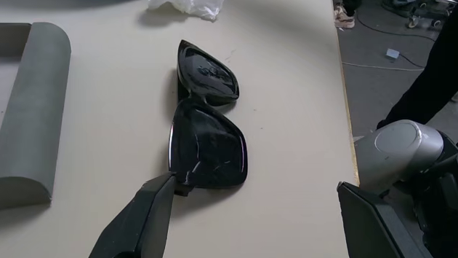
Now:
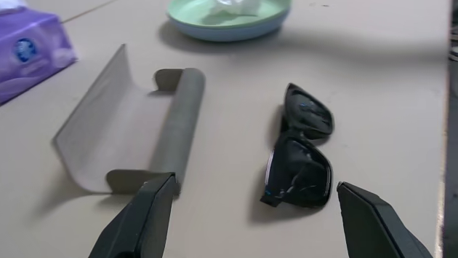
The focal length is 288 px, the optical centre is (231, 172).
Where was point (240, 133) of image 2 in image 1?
[128, 107]
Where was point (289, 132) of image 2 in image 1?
[189, 100]
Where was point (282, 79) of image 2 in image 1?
[171, 37]
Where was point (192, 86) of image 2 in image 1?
[48, 47]
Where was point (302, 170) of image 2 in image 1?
[212, 145]
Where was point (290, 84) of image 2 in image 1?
[182, 42]
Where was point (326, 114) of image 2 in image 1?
[228, 75]
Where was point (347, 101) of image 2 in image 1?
[248, 60]
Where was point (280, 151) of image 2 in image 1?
[181, 125]
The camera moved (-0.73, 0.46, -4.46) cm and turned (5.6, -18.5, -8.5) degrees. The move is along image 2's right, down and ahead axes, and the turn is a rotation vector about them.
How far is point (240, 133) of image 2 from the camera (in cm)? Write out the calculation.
In image 1: (128, 107)
Lens distortion: small
Corrected for the turn = (128, 107) rotated by (-5.6, 18.5, 8.5) degrees = (234, 132)
Parallax in x = 234 - 240 = -6 px, too small to triangulate
Depth by eye ≈ 28.6 cm
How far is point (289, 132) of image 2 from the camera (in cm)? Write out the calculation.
In image 1: (189, 100)
Lens distortion: small
Corrected for the turn = (189, 100) rotated by (-5.6, 18.5, 8.5) degrees = (291, 130)
Parallax in x = 291 - 289 = 2 px, too small to triangulate
Depth by eye ≈ 24.9 cm
